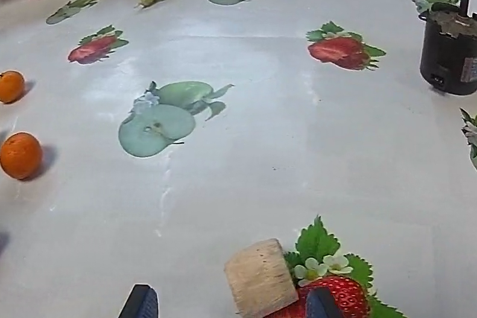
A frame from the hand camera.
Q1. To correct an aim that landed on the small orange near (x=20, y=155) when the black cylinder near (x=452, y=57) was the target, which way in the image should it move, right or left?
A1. Right

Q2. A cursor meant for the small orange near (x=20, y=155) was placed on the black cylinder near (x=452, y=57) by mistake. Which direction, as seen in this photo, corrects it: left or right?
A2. Left

